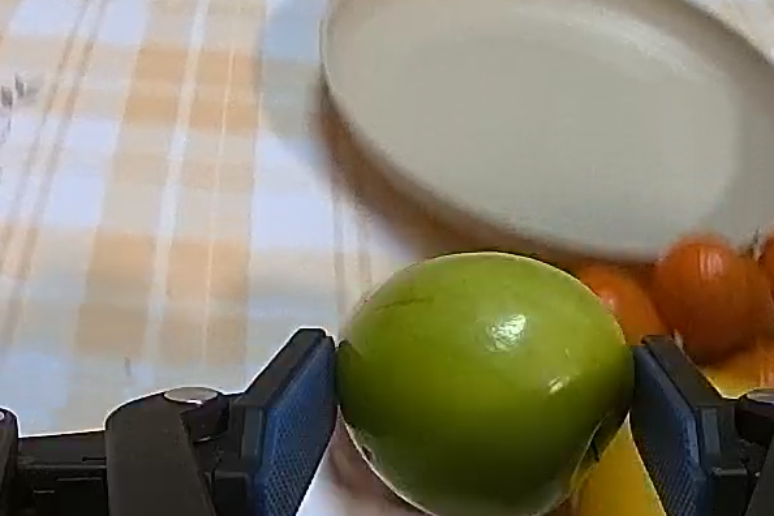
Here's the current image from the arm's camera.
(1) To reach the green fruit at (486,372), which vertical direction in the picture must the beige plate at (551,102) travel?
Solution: down
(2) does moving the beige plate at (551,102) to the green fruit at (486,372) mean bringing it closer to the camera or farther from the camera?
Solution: closer
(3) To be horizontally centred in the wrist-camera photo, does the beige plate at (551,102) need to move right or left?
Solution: left
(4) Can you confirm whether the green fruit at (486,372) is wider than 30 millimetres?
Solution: yes
